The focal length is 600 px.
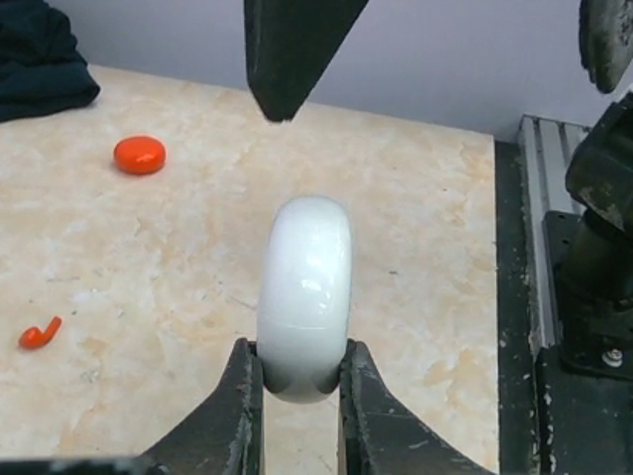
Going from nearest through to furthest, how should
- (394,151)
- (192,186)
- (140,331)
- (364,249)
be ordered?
(140,331) → (364,249) → (192,186) → (394,151)

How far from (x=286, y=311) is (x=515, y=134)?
27.47 inches

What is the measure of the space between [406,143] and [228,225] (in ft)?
0.814

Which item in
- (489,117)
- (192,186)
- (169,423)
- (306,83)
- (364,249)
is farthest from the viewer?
(489,117)

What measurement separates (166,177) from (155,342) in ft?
0.692

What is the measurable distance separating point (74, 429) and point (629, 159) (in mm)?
390

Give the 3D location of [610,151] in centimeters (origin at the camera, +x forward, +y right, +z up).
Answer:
(40.6, 19.6, 5.7)

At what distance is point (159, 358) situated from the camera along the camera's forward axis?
0.400 meters

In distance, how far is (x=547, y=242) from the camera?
0.531m

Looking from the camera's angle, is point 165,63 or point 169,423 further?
point 165,63

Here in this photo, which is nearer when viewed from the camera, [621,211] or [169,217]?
[621,211]

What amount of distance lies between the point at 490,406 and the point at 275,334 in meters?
0.314

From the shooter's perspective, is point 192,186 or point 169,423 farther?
point 192,186

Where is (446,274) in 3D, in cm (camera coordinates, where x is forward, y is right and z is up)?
(50.0, 10.7, -3.1)

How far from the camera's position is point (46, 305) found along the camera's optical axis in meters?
0.429

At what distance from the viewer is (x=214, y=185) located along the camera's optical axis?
573 mm

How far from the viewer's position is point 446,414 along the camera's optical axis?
38.7 cm

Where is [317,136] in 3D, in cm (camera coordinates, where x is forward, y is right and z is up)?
(66.8, 0.1, 11.0)

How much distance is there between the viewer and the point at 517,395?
1.380ft

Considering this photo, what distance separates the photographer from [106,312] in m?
0.429

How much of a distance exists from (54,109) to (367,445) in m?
0.659

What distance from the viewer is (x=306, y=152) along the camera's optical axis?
0.635 metres

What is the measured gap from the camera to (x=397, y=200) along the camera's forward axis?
0.580 m
